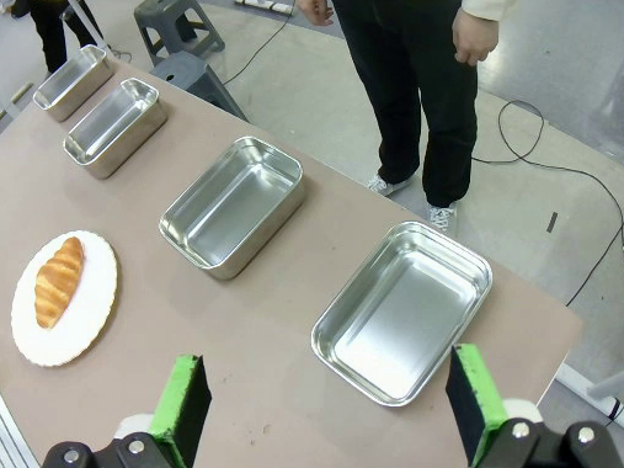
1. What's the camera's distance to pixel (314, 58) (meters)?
1.927 meters.
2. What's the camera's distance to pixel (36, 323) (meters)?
0.582 meters.
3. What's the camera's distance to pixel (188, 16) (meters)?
2.180 meters.
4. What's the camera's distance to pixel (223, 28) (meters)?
2.250 meters.
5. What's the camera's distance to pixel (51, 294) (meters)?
0.573 meters.
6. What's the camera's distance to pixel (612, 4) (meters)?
1.714 meters.
